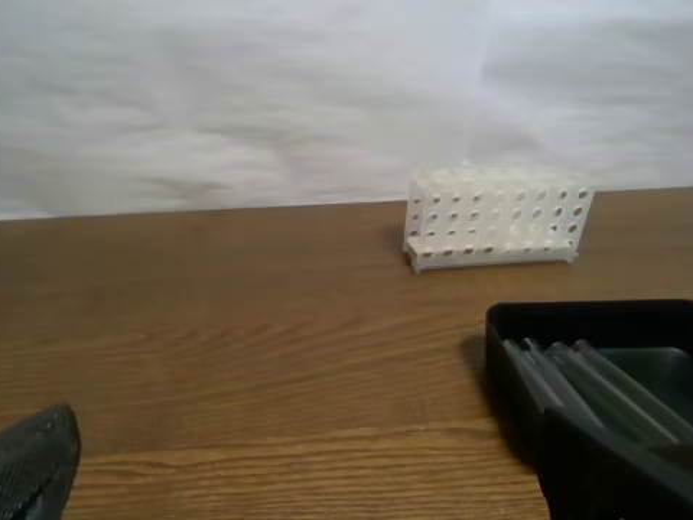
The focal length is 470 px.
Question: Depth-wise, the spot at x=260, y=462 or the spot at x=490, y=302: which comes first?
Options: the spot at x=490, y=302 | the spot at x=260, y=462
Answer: the spot at x=260, y=462

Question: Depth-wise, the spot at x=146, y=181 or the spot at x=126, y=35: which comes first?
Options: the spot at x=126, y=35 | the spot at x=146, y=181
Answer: the spot at x=126, y=35

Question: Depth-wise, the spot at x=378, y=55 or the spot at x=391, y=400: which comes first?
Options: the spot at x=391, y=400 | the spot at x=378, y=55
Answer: the spot at x=391, y=400

